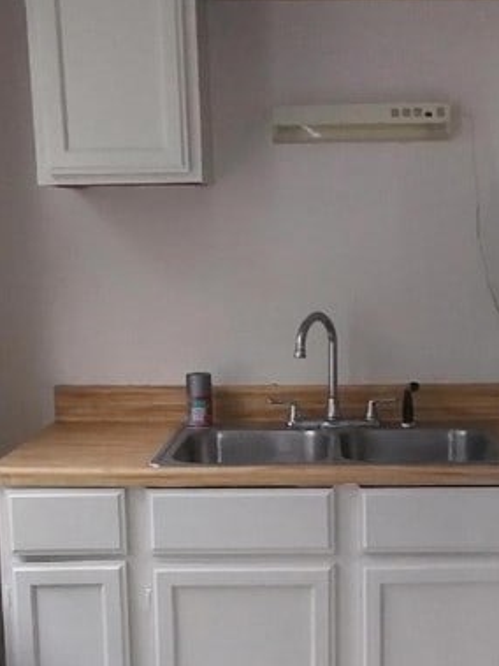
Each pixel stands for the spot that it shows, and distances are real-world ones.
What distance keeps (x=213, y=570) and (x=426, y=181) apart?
121 cm

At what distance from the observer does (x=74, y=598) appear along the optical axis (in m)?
2.00

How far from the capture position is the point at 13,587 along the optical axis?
2009 millimetres

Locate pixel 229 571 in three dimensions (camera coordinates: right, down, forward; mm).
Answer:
(-46, 536, 1952)

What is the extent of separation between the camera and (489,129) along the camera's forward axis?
242 cm

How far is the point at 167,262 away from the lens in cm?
252

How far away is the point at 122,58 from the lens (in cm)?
219

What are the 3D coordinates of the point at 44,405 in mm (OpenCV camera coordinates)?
(-579, 210, 2578)

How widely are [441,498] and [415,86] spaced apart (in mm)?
1155

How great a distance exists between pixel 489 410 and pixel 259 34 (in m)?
1.20

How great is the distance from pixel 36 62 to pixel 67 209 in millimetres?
445

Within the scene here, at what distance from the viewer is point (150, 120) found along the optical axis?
86.5 inches

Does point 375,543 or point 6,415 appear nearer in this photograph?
point 375,543

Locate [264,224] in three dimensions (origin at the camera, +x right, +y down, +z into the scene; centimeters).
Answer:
(4, -30, 249)

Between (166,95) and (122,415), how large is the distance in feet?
2.89

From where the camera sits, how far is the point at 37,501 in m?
1.98

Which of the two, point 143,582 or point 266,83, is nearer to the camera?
point 143,582

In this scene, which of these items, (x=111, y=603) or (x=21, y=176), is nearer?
(x=111, y=603)

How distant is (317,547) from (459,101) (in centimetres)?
128

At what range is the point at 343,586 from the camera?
6.38 feet

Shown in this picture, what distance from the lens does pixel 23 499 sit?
199 cm
